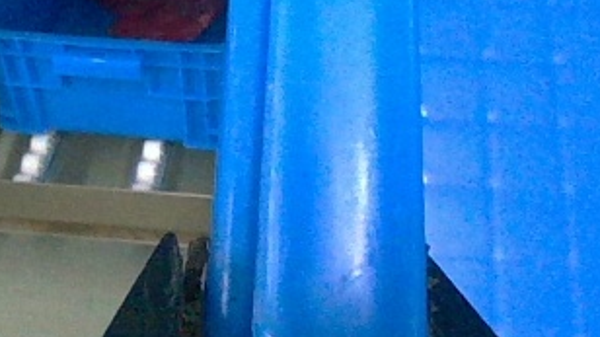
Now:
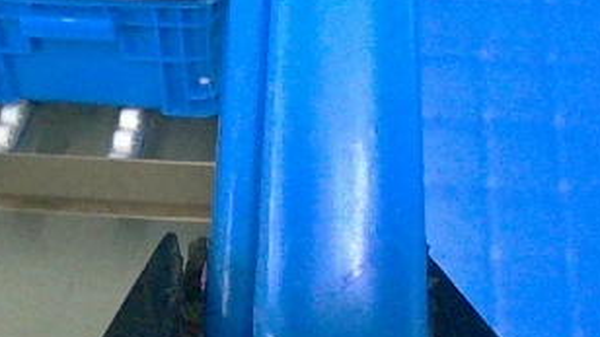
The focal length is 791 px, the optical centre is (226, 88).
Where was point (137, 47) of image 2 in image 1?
[161, 86]
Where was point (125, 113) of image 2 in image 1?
[148, 145]
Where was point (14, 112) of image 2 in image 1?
[43, 141]
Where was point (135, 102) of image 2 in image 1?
[158, 135]
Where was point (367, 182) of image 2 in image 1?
moved
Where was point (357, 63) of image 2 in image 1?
moved
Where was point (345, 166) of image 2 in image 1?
moved
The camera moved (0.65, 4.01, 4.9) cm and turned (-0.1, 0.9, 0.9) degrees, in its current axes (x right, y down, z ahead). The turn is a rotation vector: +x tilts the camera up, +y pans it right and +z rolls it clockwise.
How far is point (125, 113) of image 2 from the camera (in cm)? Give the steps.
In image 1: (148, 145)
Lens distortion: small
Without the rotation = (148, 145) rotated by (0.1, -0.9, -0.9) degrees = (136, 145)
Shift in y = 145 - 113 = 32 px
Pixels from centre = 145 - 88 = 57 px
Depth = (focal length * move down - pixels from centre * move ahead) / shift = (791 * 4.01 - 57 * 4.9) / 32 = (3171.91 - 279.3) / 32 = 2892.61 / 32 = 90.4 cm
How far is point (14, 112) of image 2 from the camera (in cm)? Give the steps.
In image 1: (43, 141)
Lens distortion: small
Without the rotation = (43, 141) rotated by (0.1, -0.9, -0.9) degrees = (31, 143)
Shift in y = 143 - 112 = 31 px
Pixels from centre = 143 - 88 = 55 px
Depth = (focal length * move down - pixels from centre * move ahead) / shift = (791 * 4.01 - 55 * 4.9) / 31 = (3171.91 - 269.5) / 31 = 2902.41 / 31 = 93.6 cm
